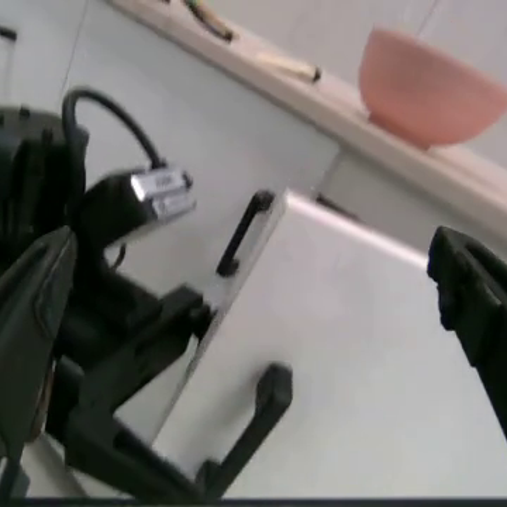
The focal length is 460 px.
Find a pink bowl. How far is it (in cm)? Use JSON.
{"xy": [433, 100], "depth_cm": 38.3}
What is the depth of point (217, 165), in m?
0.488
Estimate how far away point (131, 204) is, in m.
0.221
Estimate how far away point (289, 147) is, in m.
0.431
